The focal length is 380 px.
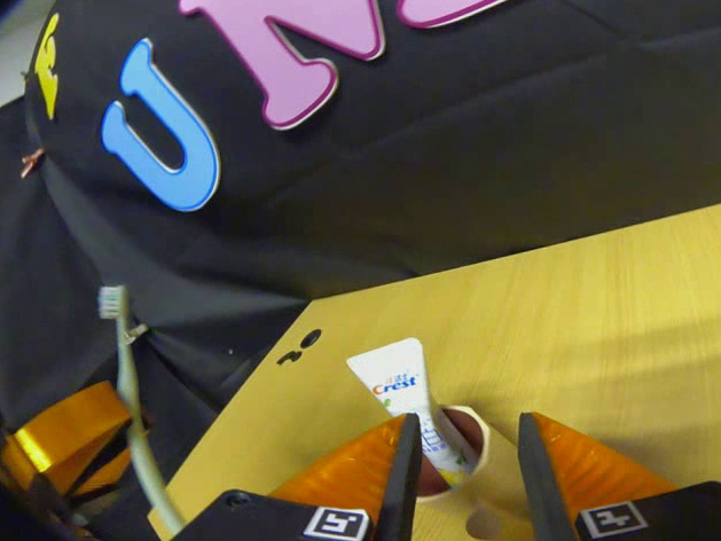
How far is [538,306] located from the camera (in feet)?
1.174

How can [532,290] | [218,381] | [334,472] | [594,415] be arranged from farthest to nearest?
[218,381] > [532,290] > [594,415] > [334,472]

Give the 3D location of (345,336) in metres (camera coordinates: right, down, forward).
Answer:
(-0.028, 0.124, 0.610)

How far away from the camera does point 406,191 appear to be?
45.1cm

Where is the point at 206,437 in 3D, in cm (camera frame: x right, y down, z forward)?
(-34.3, 38.0, 64.4)

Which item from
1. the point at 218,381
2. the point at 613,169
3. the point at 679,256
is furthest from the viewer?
the point at 218,381

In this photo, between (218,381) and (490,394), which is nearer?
(490,394)

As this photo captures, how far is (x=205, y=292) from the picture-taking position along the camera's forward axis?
92.4 centimetres

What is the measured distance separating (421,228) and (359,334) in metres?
0.216

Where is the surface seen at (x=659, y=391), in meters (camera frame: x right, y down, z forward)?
(0.202, 0.104, 0.183)

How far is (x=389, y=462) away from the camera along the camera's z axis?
0.109 meters

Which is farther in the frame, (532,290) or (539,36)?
(532,290)

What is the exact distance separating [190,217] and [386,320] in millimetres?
456

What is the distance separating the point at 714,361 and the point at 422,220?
39.3cm

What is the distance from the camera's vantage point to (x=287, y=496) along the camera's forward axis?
0.091 meters

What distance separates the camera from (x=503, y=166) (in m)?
0.365

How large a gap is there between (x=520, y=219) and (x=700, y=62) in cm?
30.4

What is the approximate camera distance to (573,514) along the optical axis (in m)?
0.065

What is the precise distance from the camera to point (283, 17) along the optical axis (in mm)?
309

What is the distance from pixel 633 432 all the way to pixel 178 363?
3.627ft

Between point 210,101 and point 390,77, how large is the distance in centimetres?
27.0

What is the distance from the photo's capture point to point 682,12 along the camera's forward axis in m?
0.144

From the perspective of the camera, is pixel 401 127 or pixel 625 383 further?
pixel 401 127
